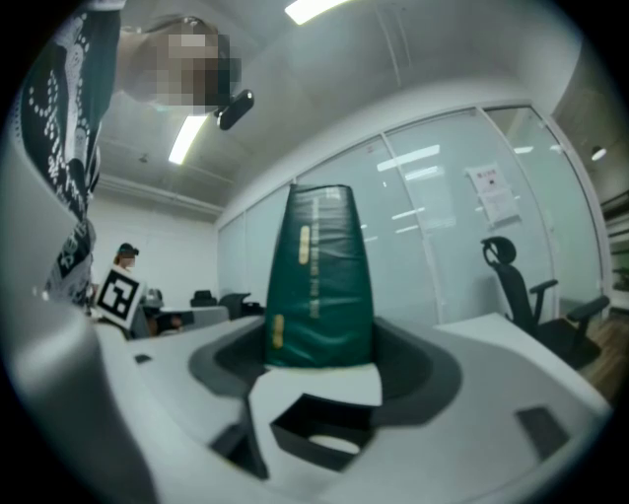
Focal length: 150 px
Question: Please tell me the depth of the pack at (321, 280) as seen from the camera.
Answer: about 9.3 cm

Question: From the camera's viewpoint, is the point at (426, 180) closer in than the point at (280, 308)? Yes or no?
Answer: no

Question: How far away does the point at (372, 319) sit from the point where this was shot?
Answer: about 8.2 cm

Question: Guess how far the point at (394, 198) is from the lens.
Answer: about 105.4 cm

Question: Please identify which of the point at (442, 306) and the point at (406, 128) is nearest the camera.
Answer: the point at (442, 306)

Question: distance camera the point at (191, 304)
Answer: about 220.8 cm

